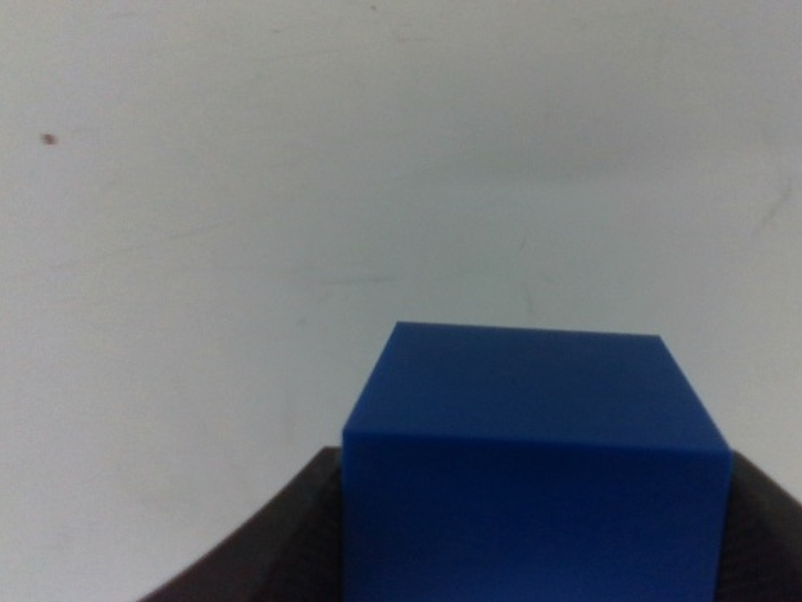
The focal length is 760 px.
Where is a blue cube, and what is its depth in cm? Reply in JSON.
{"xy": [538, 453], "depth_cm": 10.2}
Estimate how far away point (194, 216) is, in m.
0.231
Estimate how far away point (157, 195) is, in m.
0.230
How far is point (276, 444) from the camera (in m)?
0.241
